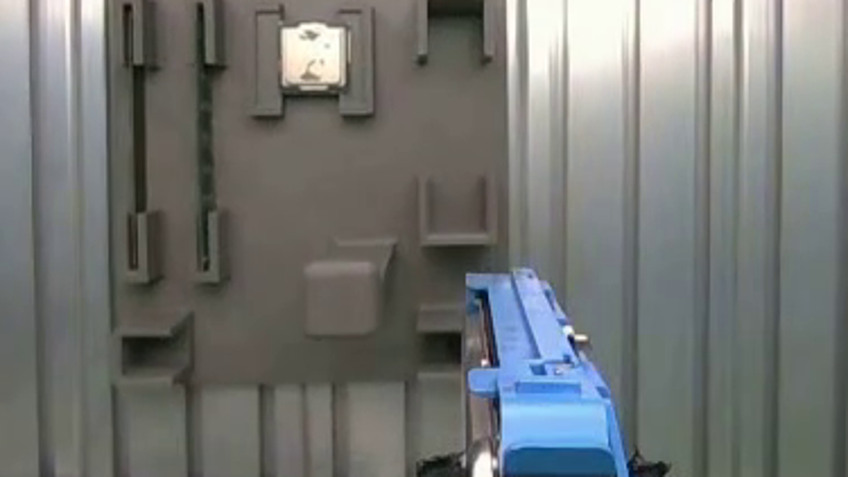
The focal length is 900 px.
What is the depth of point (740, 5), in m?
0.487
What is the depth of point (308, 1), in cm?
46.3
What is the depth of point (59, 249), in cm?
47.4
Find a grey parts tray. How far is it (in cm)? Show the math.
Position in the image: (310, 143)
Edges: (111, 179), (505, 179)
Span in pixels = 505 - 111 = 394 px
Physical span ≈ 20.4 cm
Depth = focal length · physical span / span in pixels = 900 · 20.4 / 394 = 46.6 cm
